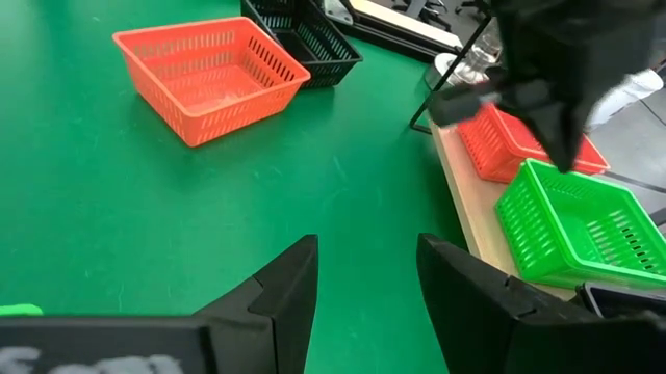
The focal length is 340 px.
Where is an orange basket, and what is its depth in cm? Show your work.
Position in the image: (215, 76)
Edge pixels: (142, 95), (273, 41)
Apparent size = √((273 − 142)² + (95 − 41)²) = 142 px
True size ≈ 14.7 cm
Distance from the camera = focal length × true size / apparent size = 340 × 14.7 / 142 = 35.2 cm
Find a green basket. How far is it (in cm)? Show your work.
Position in the image: (584, 235)
Edge pixels: (501, 223), (651, 223)
Apparent size = 651 − 501 = 150 px
True size ≈ 15.1 cm
Distance from the camera = focal length × true size / apparent size = 340 × 15.1 / 150 = 34.2 cm
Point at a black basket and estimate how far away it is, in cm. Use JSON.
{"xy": [292, 20], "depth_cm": 49.3}
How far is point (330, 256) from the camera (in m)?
0.303
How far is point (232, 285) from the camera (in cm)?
25.6
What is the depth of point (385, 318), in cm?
28.7
